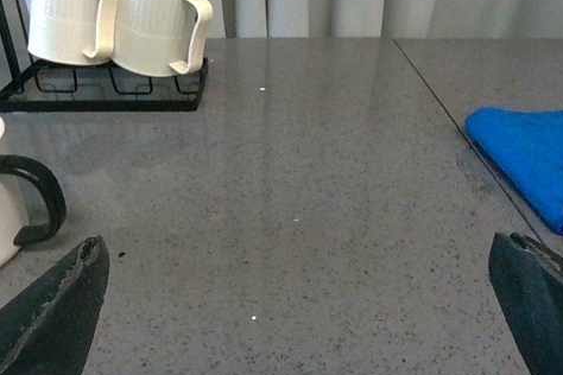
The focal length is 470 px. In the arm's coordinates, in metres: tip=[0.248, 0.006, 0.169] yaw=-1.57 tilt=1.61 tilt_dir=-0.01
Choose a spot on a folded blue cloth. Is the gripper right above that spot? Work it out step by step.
Folded blue cloth: at (561, 160)
Spot straight below the gripper: below the picture
Offset right in the picture ≈ 0.241 m
Offset up in the picture ≈ 0.248 m
Picture right, in the arm's axes = (cos(yaw), sin(yaw)) = (cos(-1.57), sin(-1.57)) = (0.001, -1.000)
Picture up, in the arm's axes = (-sin(yaw), cos(yaw)) = (1.000, 0.001)
Move = offset right × picture right + offset up × picture up = 0.241 × (0.001, -1.000) + 0.248 × (1.000, 0.001) = (0.248, -0.241) m
Target = tip + move = (0.248, 0.006) + (0.248, -0.241) = (0.496, -0.235) m
Length of the move = √(0.248² + (-0.241)²) = 0.346 m
Lined up (within 0.02 m)? 0.346 ≥ 0.02, so no
